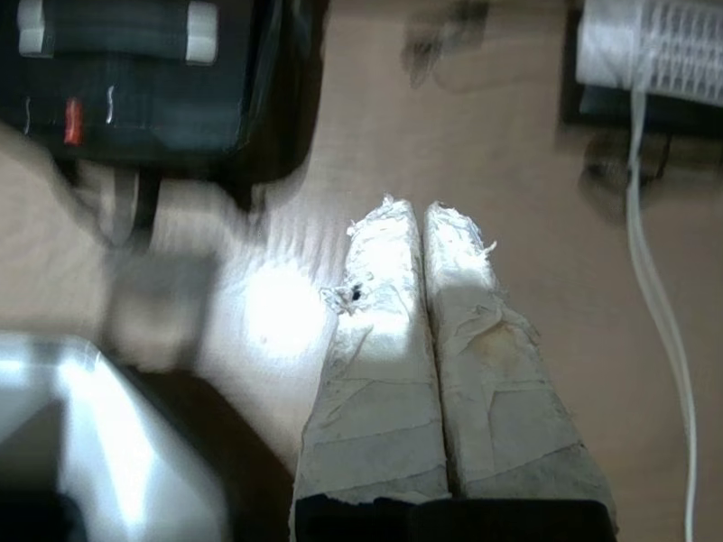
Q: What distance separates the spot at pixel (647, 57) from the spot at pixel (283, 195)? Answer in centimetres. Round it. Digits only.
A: 47
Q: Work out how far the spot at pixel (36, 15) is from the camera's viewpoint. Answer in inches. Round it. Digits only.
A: 23
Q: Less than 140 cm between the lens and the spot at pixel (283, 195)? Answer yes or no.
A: Yes
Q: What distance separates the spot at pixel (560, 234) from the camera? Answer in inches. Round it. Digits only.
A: 28
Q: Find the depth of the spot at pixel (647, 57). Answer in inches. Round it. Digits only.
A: 27
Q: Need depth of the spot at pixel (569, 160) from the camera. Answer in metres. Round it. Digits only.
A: 0.72
